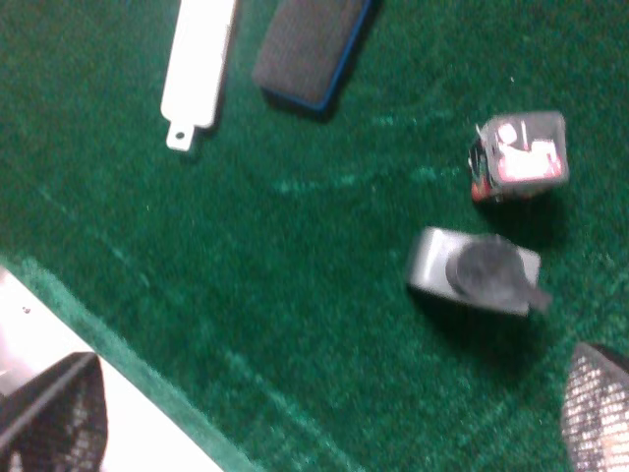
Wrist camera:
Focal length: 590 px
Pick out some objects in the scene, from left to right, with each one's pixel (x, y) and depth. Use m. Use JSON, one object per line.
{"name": "white plastic strip", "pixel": [200, 40], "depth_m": 0.425}
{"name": "silver box with black knob", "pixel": [429, 255], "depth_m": 0.322}

